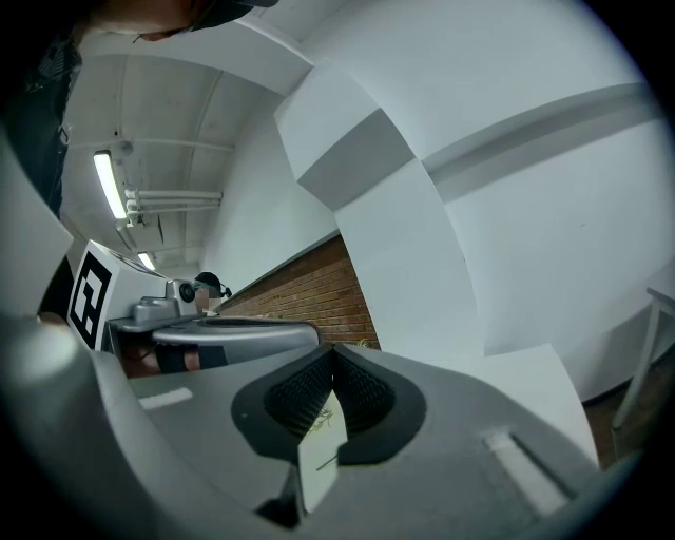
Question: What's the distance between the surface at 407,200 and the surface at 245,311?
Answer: About 255.3 cm.

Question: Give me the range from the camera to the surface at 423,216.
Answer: About 46.6 cm.

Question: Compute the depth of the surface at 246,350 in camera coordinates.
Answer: About 7.3 cm.

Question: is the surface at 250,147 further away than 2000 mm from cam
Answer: No.

